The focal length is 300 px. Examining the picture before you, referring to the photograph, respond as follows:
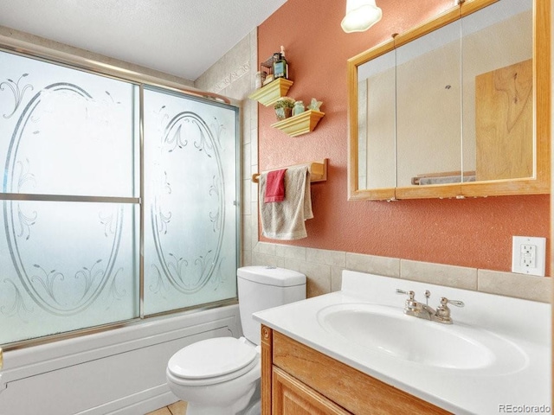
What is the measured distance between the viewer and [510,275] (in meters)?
0.93

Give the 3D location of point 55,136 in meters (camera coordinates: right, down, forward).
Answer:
(-1.16, -0.38, 1.57)

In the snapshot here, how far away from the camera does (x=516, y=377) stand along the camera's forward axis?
2.18ft

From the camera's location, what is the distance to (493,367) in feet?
2.37

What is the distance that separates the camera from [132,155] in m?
1.82

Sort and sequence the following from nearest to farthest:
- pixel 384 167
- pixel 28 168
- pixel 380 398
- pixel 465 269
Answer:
pixel 380 398 < pixel 465 269 < pixel 384 167 < pixel 28 168

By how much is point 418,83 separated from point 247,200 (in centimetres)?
139

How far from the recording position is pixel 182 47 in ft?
7.86

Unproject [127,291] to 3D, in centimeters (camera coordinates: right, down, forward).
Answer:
(-89, 50, 179)

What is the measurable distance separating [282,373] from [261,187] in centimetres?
105

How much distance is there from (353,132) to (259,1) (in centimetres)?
117

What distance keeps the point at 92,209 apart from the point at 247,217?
98 centimetres

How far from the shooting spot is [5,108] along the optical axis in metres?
1.45

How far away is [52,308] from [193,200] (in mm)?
962

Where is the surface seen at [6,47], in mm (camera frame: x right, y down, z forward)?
(-1311, -778, 1449)

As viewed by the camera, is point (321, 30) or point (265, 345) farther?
point (321, 30)

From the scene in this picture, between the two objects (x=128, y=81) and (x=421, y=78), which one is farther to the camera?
(x=128, y=81)

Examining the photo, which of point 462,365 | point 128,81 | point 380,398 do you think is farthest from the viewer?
point 128,81

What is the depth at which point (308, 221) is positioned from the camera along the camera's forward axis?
1666 millimetres

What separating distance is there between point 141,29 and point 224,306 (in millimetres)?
2081

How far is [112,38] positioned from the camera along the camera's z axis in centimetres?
227

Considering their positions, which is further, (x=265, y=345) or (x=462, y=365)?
(x=265, y=345)

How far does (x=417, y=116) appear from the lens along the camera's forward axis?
115 cm
